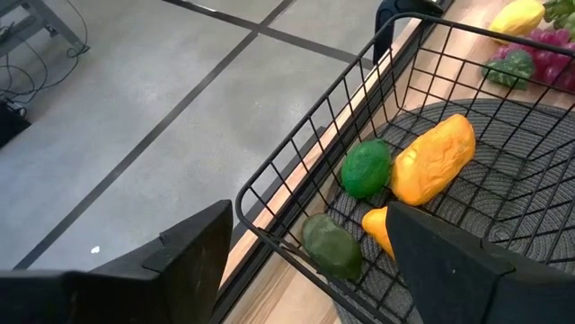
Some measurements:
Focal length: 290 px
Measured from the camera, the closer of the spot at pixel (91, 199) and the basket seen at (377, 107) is the basket seen at (377, 107).
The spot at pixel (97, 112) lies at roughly 194 cm from the camera.
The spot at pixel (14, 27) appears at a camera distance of 219 cm.
